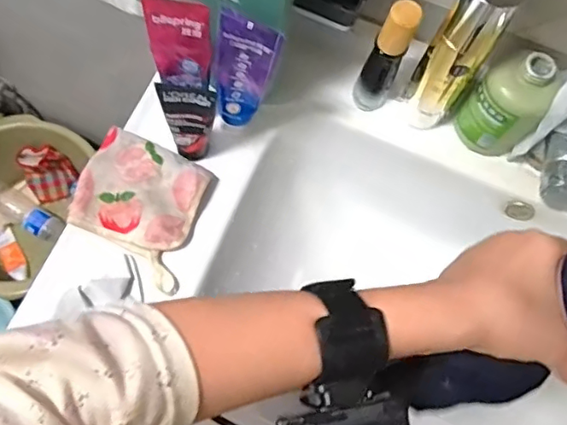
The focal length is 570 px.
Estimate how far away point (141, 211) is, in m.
0.530
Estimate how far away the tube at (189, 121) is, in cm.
52.6
